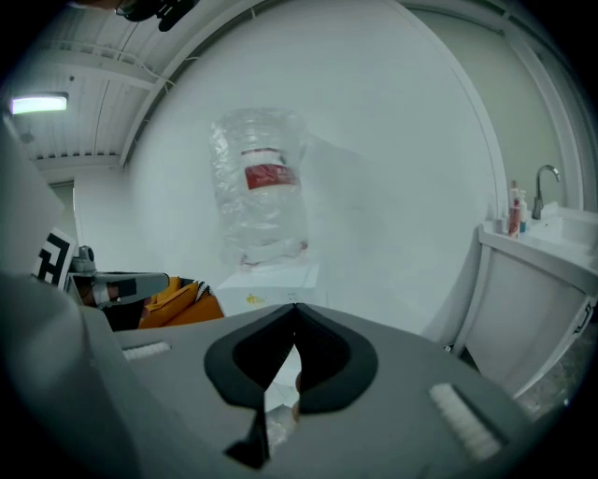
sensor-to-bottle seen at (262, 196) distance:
34.1 cm
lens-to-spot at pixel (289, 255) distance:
40.1 cm
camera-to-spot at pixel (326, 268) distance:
61.3 cm
